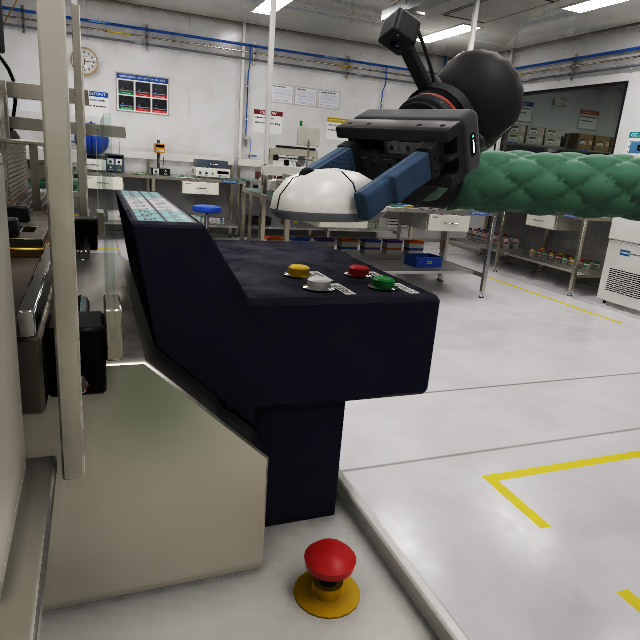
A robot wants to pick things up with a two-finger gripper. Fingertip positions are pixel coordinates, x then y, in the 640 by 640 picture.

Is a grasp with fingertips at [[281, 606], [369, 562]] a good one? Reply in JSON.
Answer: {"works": true}

